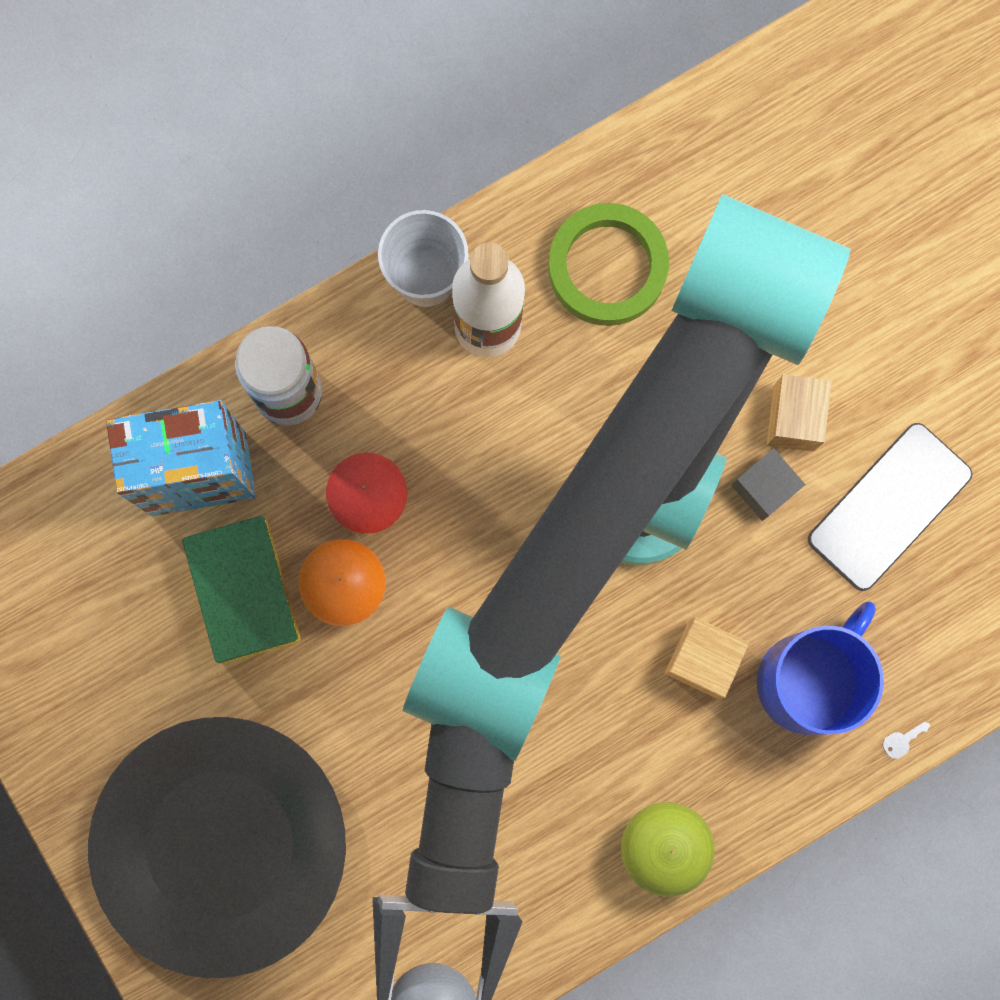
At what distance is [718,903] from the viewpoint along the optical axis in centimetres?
256.1

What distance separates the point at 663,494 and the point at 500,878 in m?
0.514

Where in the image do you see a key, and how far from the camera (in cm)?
[902,741], 166.9 cm

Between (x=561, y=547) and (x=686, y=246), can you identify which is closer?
(x=561, y=547)

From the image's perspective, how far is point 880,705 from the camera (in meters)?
1.675

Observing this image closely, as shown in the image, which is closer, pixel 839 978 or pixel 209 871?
pixel 209 871

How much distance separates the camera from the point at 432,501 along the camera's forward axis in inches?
66.65

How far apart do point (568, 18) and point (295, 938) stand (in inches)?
60.52

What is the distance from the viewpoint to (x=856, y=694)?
5.451 ft

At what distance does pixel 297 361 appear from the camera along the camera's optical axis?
1.556 metres

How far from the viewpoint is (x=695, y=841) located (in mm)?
1592

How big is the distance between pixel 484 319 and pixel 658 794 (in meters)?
0.443

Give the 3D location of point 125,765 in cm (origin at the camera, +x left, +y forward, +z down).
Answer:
(32.2, 164.4, 22.9)

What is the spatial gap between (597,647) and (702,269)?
1.841 feet

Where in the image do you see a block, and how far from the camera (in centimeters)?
(707, 658), 162.7 centimeters

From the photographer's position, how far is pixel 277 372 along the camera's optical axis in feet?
5.099

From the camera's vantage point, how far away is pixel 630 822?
1618mm

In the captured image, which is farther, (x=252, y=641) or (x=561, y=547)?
(x=252, y=641)

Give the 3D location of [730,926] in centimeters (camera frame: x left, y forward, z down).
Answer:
(-30.9, 255.8, 57.1)
